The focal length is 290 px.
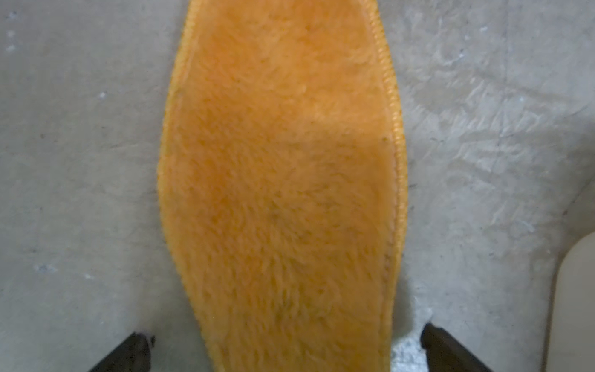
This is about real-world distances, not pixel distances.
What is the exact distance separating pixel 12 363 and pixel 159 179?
0.08m

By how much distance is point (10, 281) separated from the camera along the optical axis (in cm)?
9.1

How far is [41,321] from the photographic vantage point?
0.305 ft

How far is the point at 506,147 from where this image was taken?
104 millimetres

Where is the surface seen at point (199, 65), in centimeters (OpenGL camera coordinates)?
(-3.0, 3.4, -8.6)

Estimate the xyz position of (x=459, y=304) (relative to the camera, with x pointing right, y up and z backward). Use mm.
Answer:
(59, -41, -106)

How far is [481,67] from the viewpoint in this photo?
0.10 meters

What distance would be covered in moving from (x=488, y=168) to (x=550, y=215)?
29 mm

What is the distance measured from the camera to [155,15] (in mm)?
90

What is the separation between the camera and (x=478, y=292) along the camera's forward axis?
107 millimetres

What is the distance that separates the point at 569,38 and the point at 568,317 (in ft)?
0.31

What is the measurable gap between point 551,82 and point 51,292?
0.19 metres

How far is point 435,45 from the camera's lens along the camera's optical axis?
10.0cm

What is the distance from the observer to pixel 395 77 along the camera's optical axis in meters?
0.10

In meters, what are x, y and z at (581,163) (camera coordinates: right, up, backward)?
(0.105, 0.008, -0.107)

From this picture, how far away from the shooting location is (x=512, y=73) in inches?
4.06

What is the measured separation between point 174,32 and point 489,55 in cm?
10.8

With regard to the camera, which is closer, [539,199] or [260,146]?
[260,146]
